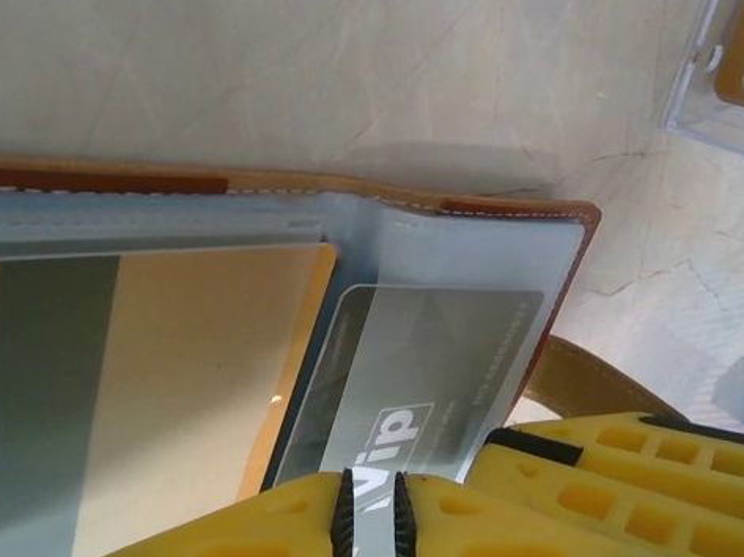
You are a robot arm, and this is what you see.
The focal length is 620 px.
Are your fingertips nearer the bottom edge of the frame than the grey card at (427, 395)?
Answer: Yes.
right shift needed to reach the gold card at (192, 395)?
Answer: No.
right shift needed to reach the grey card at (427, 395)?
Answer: Yes.
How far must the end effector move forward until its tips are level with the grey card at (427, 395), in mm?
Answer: I'd say 37 mm.
